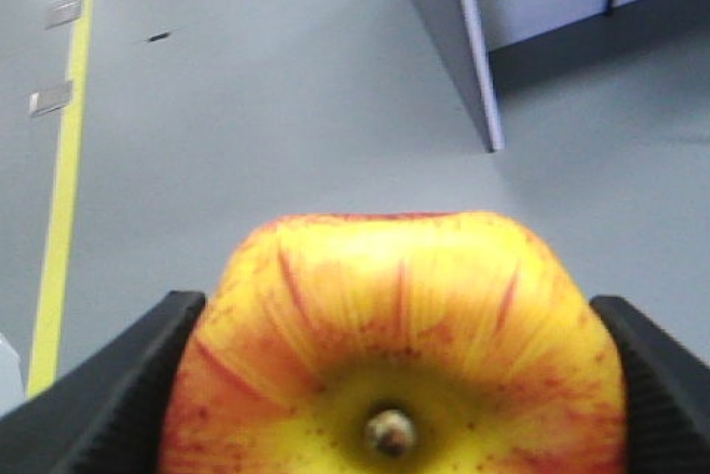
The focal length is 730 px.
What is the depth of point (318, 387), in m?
0.10
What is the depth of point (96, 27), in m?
2.36
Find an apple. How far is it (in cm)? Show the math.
Pixel: (396, 378)
Opposite edges: (176, 377), (622, 377)
Size in pixels = 622 − 176 = 446 px
Physical size ≈ 6.0 cm
Distance = focal length × physical size ÷ size in pixels = 730 × 6.0 ÷ 446 = 9.8 cm
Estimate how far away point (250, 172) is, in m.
1.74
